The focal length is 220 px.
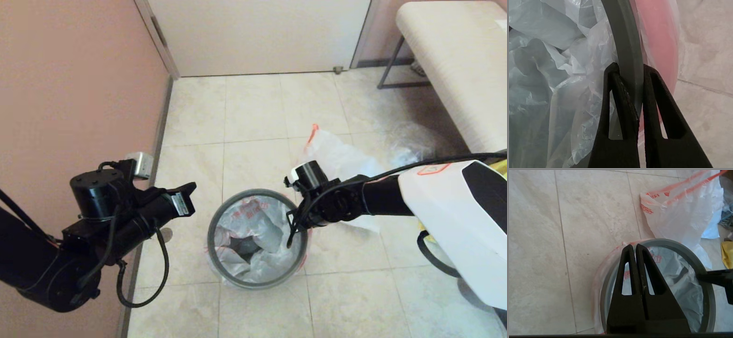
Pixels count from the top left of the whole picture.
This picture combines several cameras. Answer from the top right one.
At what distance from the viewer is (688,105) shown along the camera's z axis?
44.5 centimetres

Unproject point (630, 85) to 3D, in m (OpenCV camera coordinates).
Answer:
(0.005, 0.001, 0.113)

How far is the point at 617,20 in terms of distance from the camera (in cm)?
10.5

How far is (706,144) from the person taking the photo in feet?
1.605

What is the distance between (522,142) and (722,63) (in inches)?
13.89

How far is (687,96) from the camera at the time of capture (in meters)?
0.436

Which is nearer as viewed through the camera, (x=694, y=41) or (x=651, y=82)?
(x=651, y=82)

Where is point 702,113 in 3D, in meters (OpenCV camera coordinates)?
(0.166, 0.060, 0.452)

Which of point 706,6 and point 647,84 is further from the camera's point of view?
point 706,6

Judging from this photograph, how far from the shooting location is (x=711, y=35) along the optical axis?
0.377 meters

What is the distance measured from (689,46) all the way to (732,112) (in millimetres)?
170

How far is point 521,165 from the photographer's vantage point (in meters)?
0.180

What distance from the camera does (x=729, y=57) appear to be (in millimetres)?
392

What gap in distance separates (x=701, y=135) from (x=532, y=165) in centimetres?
39.2

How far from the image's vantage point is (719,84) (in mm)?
418

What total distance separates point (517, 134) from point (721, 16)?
345mm

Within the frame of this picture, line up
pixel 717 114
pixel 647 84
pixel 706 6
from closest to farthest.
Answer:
1. pixel 647 84
2. pixel 706 6
3. pixel 717 114
